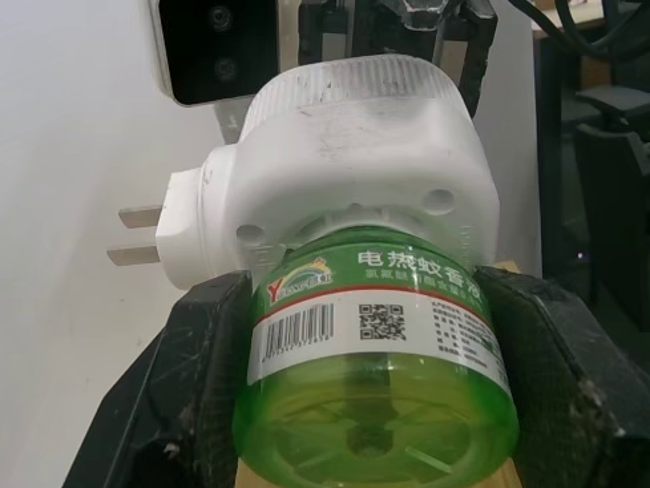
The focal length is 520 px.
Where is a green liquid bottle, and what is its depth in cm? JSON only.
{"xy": [375, 399], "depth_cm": 6.7}
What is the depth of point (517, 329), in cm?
7.7
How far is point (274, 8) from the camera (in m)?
0.167
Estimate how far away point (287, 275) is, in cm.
8.2
